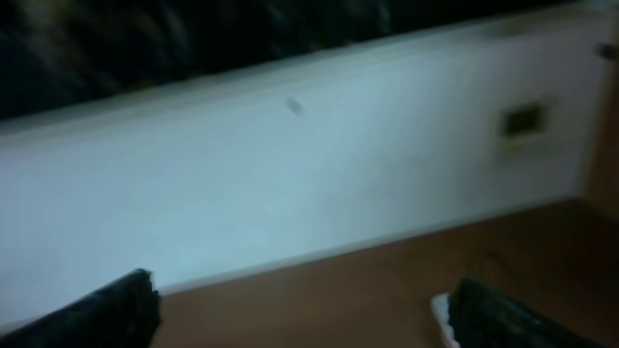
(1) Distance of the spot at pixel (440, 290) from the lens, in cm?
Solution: Approx. 55.6 centimetres.
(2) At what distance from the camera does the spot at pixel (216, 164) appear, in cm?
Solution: Approx. 54.6 centimetres.
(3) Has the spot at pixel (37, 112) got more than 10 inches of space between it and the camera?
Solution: Yes.
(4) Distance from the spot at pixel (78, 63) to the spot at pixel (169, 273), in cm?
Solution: Approx. 41.6 centimetres.
